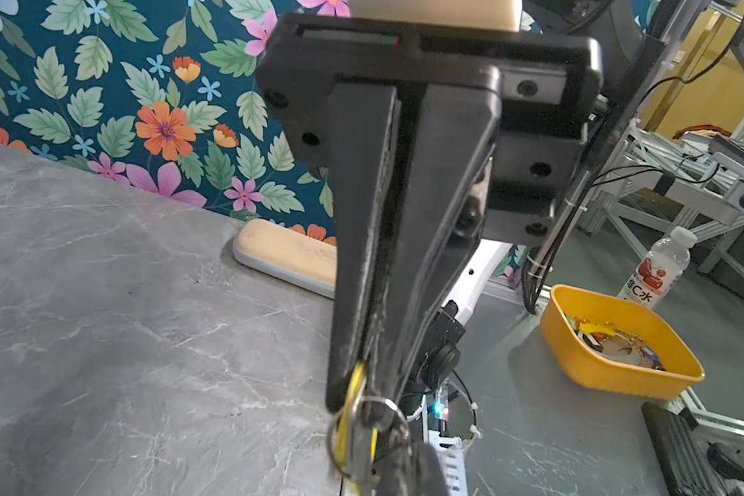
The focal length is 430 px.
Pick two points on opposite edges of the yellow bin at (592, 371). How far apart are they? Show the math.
Physical span ≈ 25.9 cm
Edge pixels: (541, 327), (701, 365)
Span in pixels = √((701 − 541)² + (365 − 327)²) = 164 px
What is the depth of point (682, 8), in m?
0.569
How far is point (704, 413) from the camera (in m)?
0.664
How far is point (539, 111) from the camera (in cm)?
13.6
